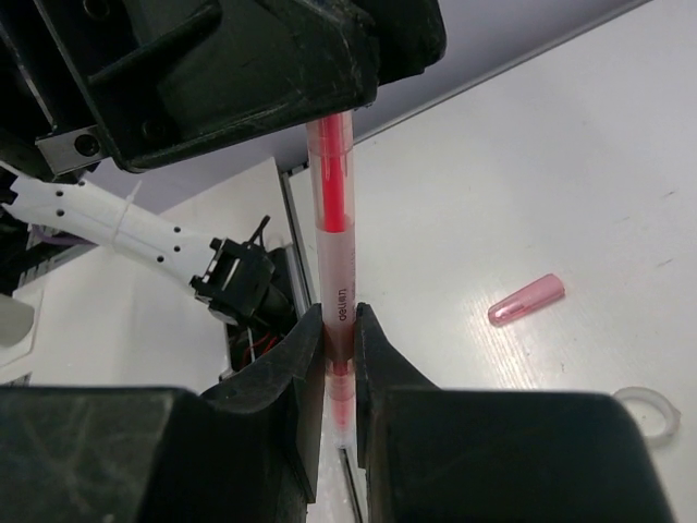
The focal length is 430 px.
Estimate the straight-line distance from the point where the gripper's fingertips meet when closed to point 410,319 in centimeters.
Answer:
37.1

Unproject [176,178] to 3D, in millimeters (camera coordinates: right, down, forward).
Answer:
(-308, -136, 724)

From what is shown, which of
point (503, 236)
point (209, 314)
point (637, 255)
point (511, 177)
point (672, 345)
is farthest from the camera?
point (209, 314)

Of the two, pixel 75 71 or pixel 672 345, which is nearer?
pixel 75 71

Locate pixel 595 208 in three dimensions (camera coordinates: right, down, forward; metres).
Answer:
(0.275, -0.058, 0.492)

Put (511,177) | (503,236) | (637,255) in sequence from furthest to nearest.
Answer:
(511,177) > (503,236) > (637,255)

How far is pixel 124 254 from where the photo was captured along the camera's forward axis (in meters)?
0.440

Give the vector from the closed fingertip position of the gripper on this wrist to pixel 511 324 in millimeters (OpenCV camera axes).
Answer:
(173, 53, 316)

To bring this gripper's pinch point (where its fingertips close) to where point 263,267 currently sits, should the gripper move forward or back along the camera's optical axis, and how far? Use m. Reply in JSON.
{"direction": "forward", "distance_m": 0.328}

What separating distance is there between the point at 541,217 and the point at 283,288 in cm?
34.6

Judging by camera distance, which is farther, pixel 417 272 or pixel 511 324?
pixel 417 272

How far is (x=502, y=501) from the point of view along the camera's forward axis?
30 millimetres

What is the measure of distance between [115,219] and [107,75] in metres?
0.374

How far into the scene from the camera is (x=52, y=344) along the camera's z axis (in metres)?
0.720

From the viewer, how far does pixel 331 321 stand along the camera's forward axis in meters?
0.129

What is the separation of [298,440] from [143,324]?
26.41 inches

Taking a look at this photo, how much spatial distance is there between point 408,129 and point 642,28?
34.7cm

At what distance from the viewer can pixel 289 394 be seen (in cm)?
7.4

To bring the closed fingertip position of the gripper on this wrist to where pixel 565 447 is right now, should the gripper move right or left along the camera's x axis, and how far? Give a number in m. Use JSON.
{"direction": "right", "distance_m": 0.022}

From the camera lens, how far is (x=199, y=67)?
93 mm

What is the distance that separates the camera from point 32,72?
108mm

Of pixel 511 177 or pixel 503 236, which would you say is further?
pixel 511 177

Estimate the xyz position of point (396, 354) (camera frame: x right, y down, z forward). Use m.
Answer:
(0.009, 0.022, 0.097)

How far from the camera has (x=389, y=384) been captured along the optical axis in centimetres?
8.0

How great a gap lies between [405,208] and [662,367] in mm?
340

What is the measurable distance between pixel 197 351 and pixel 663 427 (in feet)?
1.787

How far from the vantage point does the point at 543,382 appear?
0.426 meters
